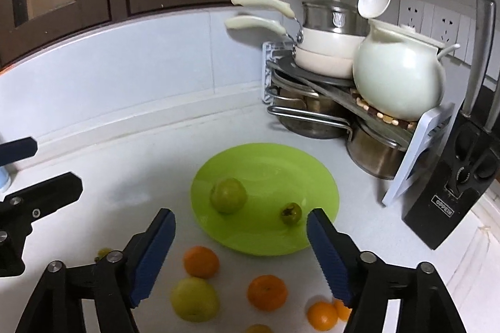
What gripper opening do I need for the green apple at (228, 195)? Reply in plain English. I'd say 4.9 centimeters.
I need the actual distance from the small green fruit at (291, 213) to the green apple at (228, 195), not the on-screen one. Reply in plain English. I'd say 8.5 centimeters.
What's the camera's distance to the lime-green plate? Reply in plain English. Somewhere near 39.0 centimeters.
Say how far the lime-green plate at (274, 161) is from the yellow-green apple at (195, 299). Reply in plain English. About 26.5 centimeters.
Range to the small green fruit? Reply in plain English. It's roughly 27.5 centimeters from the lens.
